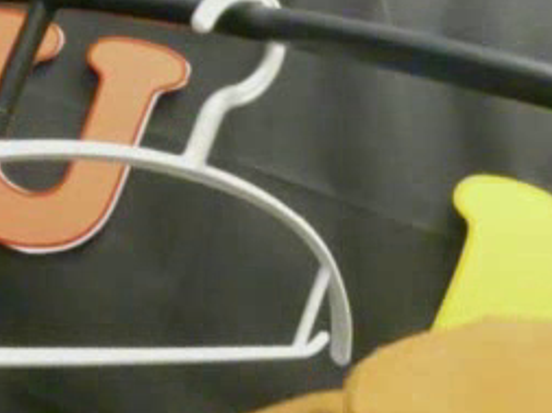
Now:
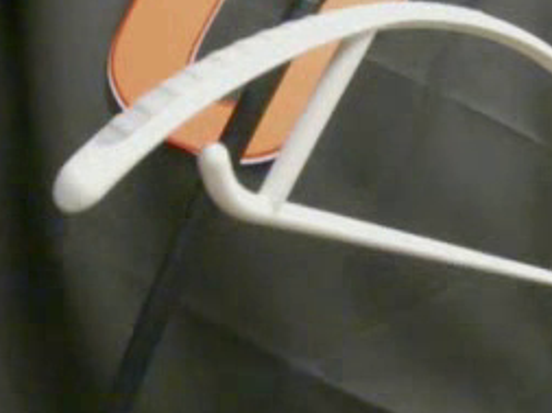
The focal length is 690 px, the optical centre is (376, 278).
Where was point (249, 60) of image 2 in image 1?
out of view
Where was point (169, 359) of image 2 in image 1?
out of view
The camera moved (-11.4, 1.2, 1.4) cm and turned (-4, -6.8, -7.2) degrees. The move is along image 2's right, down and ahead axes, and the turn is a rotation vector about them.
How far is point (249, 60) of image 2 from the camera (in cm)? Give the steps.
In image 1: out of view, so can't triangulate
Depth ≈ 12.7 cm
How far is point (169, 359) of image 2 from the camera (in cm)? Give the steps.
In image 1: out of view, so can't triangulate
Depth ≈ 71.8 cm
